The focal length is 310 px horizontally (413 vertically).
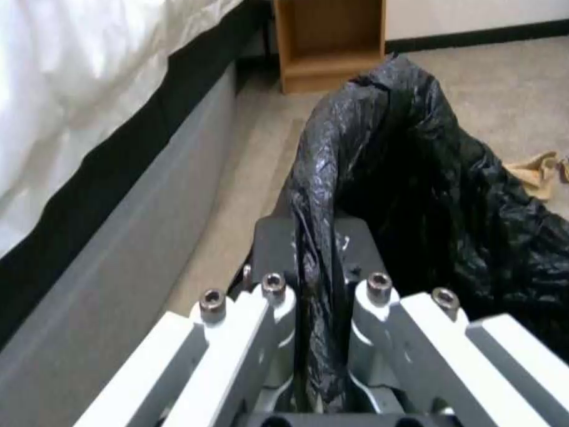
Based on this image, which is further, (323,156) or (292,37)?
(292,37)

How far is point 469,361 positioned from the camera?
66 millimetres

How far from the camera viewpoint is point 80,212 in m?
0.432

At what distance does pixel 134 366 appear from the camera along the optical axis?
0.070 metres

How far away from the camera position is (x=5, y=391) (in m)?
0.336

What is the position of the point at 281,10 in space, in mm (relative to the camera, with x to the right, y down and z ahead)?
(-11, -587, 1174)

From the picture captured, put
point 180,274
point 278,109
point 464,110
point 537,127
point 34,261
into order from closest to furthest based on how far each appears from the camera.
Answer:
point 34,261
point 180,274
point 537,127
point 464,110
point 278,109

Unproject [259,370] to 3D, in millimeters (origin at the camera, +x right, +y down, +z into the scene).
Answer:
(-7, 31, 81)

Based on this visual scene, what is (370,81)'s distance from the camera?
0.545ft

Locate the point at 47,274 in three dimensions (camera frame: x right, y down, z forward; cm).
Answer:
(-30.8, 6.0, 38.7)

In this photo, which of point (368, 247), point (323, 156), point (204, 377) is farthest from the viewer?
point (323, 156)

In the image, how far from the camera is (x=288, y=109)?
1.178 meters

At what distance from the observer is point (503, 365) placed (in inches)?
2.82

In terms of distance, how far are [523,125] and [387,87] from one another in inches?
37.72

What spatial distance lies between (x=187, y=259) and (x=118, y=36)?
0.369 metres

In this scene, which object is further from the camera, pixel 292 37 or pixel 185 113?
pixel 292 37

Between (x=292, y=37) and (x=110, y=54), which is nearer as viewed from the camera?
(x=110, y=54)

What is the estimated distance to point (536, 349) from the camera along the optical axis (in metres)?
0.071

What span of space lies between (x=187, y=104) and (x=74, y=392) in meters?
0.499

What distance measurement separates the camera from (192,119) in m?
0.745

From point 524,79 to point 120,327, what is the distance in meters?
1.332

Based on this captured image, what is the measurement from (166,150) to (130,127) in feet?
0.379
